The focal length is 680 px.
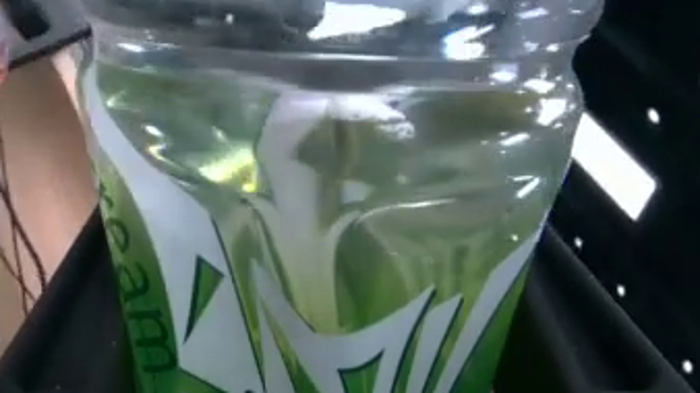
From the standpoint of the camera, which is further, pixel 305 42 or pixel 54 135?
pixel 54 135

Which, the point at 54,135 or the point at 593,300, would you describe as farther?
the point at 54,135

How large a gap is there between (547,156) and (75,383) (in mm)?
64

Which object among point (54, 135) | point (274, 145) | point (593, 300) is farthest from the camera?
point (54, 135)

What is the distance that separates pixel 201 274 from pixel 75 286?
0.094 feet

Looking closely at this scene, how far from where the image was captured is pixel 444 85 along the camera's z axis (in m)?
0.08

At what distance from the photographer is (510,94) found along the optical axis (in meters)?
0.08

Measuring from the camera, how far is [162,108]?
0.243 feet

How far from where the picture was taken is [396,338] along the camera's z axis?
0.08 metres

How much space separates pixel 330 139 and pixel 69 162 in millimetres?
717

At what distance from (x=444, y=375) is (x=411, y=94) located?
0.04 m

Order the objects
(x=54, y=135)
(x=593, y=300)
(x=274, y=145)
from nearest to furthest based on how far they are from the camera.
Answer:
(x=274, y=145), (x=593, y=300), (x=54, y=135)

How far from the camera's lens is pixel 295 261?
0.08 metres

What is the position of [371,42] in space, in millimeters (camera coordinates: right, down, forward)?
(2, -16, 74)

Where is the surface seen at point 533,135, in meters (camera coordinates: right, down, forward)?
(0.021, -0.007, 0.081)

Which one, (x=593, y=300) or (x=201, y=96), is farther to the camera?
(x=593, y=300)

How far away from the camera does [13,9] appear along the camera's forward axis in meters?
0.34

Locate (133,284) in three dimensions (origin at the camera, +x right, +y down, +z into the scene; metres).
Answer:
(-0.028, 0.011, 0.083)

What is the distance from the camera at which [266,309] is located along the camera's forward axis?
7.9 centimetres

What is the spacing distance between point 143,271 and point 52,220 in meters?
0.69

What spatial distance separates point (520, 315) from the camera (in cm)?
9.9

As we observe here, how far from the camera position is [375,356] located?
82mm

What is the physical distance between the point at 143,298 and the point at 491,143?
0.05 meters
